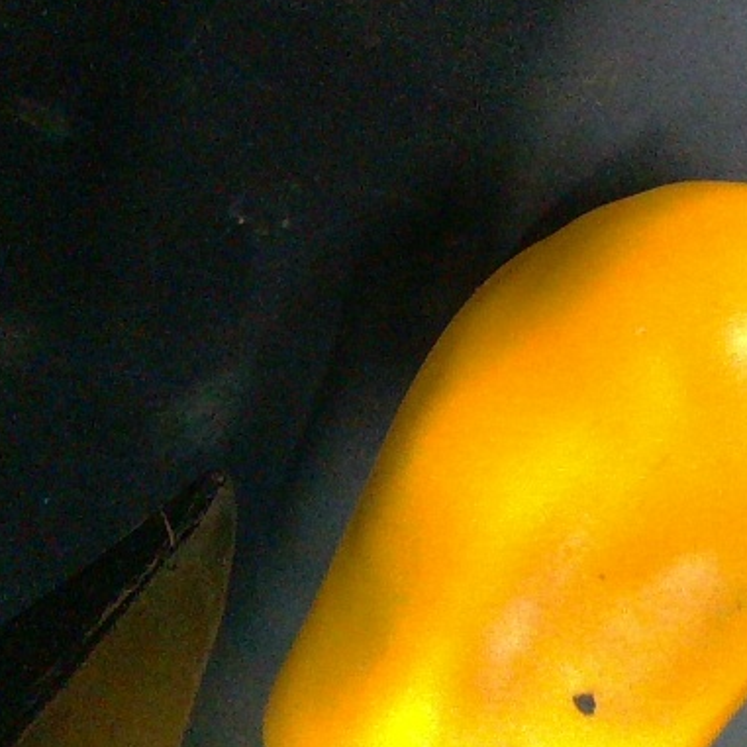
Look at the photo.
Query: The yellow fruit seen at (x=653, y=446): does the gripper go up or down in its camera picture to point straight at it?
Result: up
Query: How far is the yellow fruit laterally from where the fingertips are? Answer in centimeters. Roughly is fine.
Result: 1 to the right
Query: What's the range from the camera to the yellow fruit? Answer in centimeters. Roughly is fine. Just the number.
Result: 8
